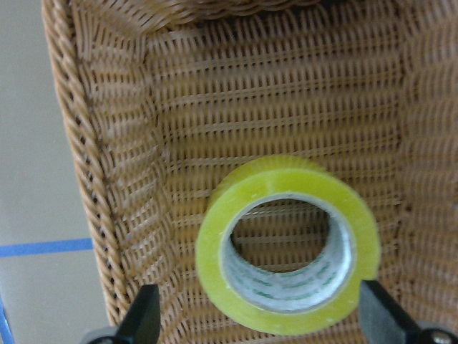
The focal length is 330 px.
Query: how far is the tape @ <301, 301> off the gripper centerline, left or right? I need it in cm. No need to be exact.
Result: 3 cm right.
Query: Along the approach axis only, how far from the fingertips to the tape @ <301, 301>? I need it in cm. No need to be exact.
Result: 5 cm.
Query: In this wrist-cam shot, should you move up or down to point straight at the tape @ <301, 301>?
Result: Down.
